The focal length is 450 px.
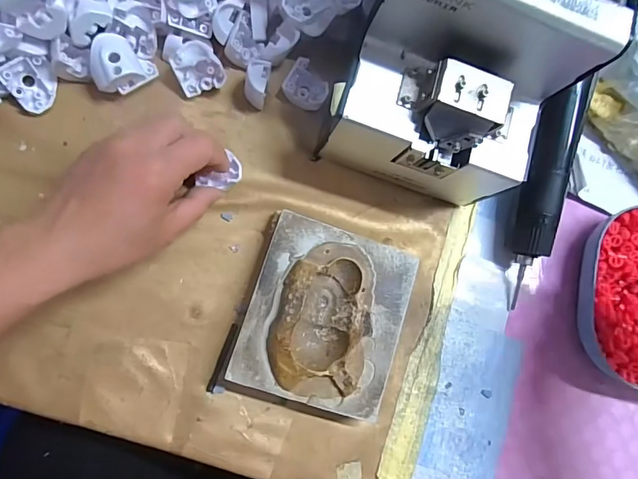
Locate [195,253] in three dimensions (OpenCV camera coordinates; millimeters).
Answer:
(-84, 10, 305)

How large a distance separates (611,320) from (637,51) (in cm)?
21.0

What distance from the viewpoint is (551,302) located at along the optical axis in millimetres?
352

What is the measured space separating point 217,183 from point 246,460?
0.186 metres

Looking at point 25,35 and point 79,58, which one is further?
point 79,58

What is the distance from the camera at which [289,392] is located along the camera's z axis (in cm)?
28.3

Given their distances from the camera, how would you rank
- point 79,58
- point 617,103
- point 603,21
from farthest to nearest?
point 617,103, point 79,58, point 603,21

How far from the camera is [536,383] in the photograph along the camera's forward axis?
0.343 m

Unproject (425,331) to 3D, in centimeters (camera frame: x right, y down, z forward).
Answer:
(7.9, 6.8, 32.9)

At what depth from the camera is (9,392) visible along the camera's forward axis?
10.69 inches

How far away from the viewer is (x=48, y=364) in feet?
0.912

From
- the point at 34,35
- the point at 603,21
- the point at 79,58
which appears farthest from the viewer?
the point at 79,58

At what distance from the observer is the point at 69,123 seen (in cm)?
30.0

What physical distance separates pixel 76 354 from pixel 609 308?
386mm

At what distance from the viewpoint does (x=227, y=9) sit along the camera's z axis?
30.8 centimetres

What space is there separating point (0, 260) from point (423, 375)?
271mm

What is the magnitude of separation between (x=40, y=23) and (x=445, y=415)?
372 mm

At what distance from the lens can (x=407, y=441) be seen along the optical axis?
317mm

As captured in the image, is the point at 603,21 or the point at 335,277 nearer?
the point at 603,21

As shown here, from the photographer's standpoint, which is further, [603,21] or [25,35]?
[25,35]

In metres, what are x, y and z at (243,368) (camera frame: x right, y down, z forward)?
(-0.047, 0.080, 0.278)

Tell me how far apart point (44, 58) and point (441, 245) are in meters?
0.304

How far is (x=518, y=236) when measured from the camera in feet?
1.108
